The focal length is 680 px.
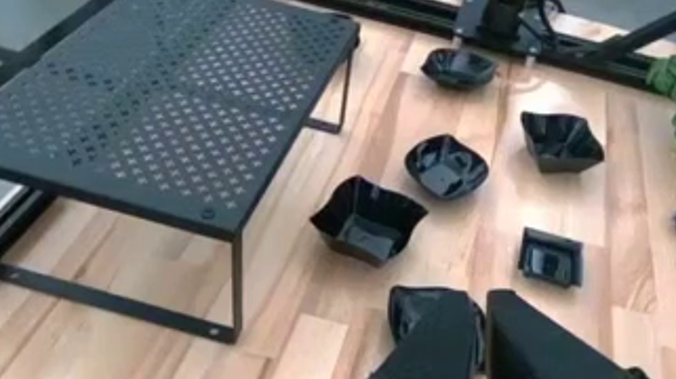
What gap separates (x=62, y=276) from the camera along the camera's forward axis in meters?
0.580

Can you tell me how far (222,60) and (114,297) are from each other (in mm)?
216

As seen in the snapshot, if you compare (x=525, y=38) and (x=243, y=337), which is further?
(x=525, y=38)

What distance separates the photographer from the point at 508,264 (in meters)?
0.645

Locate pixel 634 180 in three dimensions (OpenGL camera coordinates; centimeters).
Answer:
(34.9, 1.1, -76.6)

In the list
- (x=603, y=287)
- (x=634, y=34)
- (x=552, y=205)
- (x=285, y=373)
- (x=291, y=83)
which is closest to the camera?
(x=285, y=373)

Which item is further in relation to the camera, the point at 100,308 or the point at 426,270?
the point at 426,270

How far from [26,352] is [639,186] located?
0.634 m

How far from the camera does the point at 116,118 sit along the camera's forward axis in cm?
52.6

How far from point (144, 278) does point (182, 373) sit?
99mm

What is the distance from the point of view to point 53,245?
0.605 metres

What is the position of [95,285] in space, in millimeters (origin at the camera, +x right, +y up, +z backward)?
(-195, -78, -578)

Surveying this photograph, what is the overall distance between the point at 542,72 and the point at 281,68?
0.465 m

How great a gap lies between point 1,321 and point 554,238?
0.485m

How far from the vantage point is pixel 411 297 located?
570 millimetres

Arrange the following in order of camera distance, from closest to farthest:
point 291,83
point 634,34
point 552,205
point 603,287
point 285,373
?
point 285,373
point 291,83
point 603,287
point 552,205
point 634,34

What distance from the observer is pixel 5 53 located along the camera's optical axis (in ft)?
7.423

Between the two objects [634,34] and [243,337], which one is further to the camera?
[634,34]

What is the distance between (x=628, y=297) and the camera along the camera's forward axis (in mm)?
627

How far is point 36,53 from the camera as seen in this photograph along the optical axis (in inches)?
90.01

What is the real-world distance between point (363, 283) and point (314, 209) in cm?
10.2

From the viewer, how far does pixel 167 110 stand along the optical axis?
0.541 meters

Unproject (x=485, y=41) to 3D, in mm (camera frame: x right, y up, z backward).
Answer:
(208, 208, -946)
